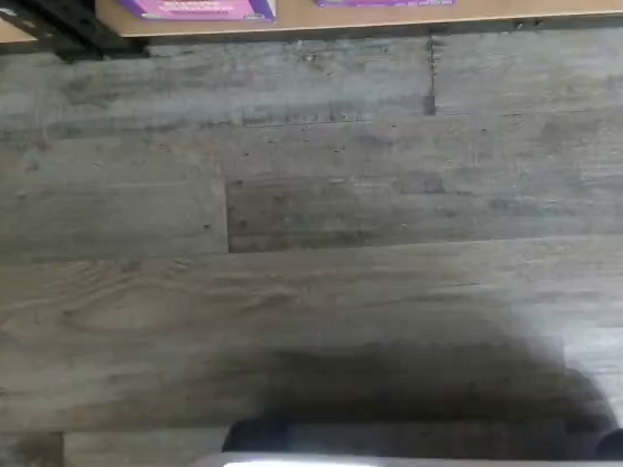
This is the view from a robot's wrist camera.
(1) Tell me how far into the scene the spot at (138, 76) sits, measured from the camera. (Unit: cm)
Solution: 78.6 cm.
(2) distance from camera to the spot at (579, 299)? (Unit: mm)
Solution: 735 mm from the camera.
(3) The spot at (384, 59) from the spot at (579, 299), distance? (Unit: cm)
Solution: That's roughly 34.2 cm.
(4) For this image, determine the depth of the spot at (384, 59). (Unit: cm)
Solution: Roughly 76.0 cm from the viewpoint.
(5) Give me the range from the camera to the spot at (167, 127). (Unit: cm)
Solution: 78.2 cm or so.
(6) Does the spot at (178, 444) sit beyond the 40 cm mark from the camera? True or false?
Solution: true
